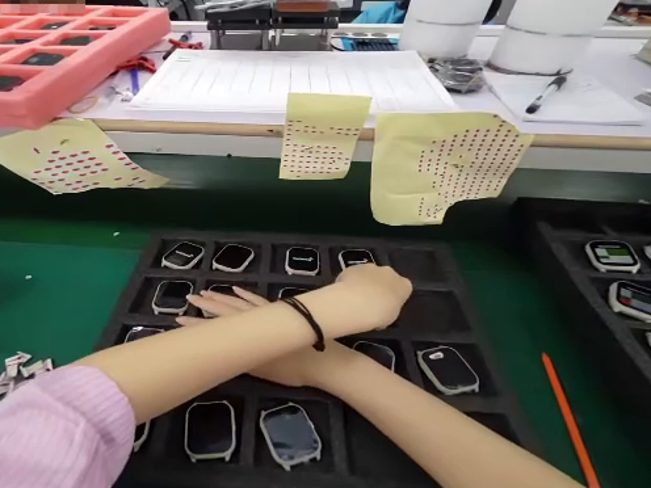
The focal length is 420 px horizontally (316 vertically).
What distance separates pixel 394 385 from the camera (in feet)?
1.17

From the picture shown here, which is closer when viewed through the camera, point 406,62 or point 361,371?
point 361,371

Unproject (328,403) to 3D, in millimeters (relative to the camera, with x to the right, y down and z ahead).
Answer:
(-1, 168, 375)

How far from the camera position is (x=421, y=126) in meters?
0.34

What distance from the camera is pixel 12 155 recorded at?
36.5 cm

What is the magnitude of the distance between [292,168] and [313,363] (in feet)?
0.73

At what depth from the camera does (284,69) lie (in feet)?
1.40

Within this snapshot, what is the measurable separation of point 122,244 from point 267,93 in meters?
0.30

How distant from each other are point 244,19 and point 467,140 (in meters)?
0.34

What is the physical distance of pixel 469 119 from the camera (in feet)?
1.11

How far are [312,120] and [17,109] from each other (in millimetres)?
241

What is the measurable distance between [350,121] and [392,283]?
0.602 feet

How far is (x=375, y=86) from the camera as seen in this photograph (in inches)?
16.08

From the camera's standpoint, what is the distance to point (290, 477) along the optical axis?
1.074 ft

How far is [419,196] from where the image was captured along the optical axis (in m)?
0.44

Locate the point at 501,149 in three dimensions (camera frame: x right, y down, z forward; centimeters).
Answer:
(14.8, -11.0, 37.8)

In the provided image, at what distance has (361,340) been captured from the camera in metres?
0.43

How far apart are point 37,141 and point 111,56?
0.483ft

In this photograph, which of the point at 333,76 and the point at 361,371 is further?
the point at 333,76

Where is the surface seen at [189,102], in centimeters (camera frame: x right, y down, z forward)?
(-12.6, -17.7, 35.8)
